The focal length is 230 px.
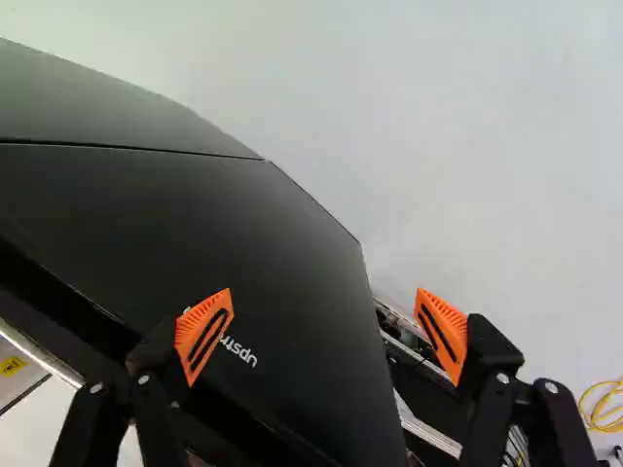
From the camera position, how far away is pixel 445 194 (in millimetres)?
835

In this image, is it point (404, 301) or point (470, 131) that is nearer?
point (470, 131)

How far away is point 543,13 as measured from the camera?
651 mm

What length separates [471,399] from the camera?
11.2 centimetres

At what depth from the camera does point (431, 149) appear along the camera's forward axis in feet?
2.610

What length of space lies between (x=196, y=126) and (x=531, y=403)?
0.795 meters

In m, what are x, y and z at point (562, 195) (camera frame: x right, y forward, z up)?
(0.847, 0.799, 0.169)

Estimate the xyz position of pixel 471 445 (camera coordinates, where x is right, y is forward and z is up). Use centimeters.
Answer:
(5.3, 8.0, -7.1)

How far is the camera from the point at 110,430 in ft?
0.317

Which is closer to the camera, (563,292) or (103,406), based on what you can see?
(103,406)

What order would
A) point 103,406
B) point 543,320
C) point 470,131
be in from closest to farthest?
1. point 103,406
2. point 470,131
3. point 543,320

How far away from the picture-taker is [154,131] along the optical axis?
39.8cm

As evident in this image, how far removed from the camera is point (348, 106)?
77.7 centimetres

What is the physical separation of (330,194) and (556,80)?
0.797m

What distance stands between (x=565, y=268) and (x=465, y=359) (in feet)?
3.753

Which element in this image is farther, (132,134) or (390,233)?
(390,233)

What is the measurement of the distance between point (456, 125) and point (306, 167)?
1.712 ft

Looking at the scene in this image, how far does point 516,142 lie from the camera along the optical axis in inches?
30.17

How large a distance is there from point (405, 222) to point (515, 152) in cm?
42.1

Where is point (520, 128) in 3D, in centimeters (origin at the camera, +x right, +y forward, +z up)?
(65.7, 75.4, 37.7)

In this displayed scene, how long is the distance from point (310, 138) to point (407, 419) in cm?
83.0

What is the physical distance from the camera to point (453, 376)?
12.6 cm

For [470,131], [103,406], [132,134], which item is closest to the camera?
[103,406]
